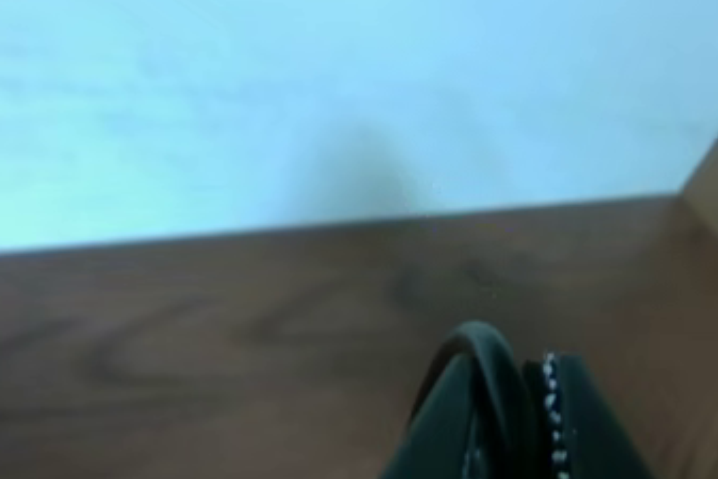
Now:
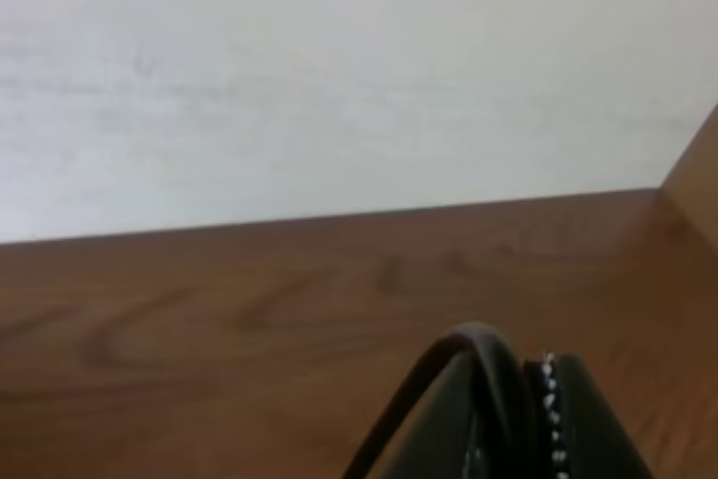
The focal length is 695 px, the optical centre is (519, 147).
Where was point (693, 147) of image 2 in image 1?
[712, 153]
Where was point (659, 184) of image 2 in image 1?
[678, 190]
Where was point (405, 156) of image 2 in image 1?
[420, 161]
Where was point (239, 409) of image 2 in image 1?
[249, 427]
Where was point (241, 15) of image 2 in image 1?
[253, 14]
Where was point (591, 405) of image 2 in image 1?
on the gripper
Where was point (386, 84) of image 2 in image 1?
[402, 86]
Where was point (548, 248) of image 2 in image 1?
[566, 256]
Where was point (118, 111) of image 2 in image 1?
[124, 114]
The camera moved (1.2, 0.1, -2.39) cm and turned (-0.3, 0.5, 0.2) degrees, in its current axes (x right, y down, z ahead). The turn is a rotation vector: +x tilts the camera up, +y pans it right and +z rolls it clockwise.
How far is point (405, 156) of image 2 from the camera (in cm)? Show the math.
Same point in image 1: (420, 161)
Lens distortion: small
Without the rotation = (420, 161) rotated by (0.3, -0.5, -0.2) degrees = (414, 158)
Disparity in x = 414 - 405 = 9 px, too small to triangulate
Estimated depth ≈ 69.1 cm
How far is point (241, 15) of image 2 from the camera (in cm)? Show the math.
Same point in image 1: (253, 14)
Lens distortion: small
Without the rotation = (253, 14) rotated by (0.3, -0.5, -0.2) degrees = (245, 11)
Disparity in x = 245 - 241 = 4 px, too small to triangulate
Estimated depth ≈ 48.8 cm
